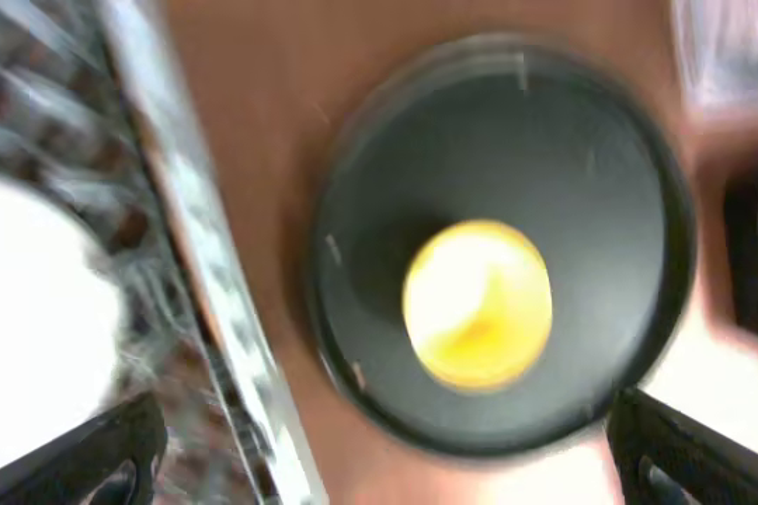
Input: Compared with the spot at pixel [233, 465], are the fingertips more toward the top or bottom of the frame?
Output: top
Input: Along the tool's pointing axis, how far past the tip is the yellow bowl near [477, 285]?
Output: 26.8 cm
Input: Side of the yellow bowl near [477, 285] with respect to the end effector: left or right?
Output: right
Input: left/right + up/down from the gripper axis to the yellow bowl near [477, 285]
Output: right 7.5 cm and down 12.4 cm
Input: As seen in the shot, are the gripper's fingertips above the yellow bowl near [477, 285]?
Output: no
